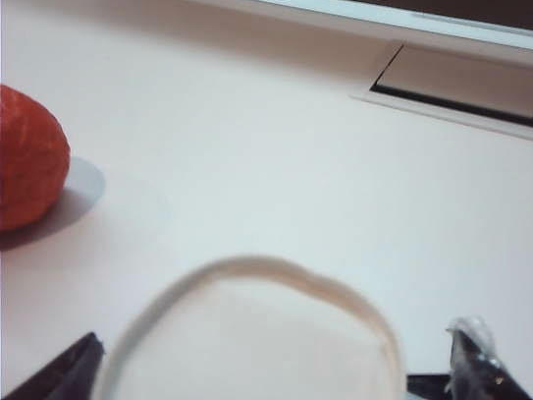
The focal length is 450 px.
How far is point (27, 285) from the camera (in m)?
0.206
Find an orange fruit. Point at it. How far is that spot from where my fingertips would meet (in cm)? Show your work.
Where the fingertips would meet: pixel (278, 336), depth ≈ 9.6 cm
Orange fruit: pixel (33, 143), depth ≈ 20.8 cm
Ahead = object depth − fingertip depth = 20.8 − 9.6 = 11.2 cm
Right of the fingertips ≈ -12.3 cm
Down from the fingertips ≈ -4.6 cm
Distance = √(ahead² + right² + down²) = √(11.2² + (-12.3)² + (-4.6)²) = 17.3 cm
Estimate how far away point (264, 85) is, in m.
0.356
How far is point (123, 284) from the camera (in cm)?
20.8
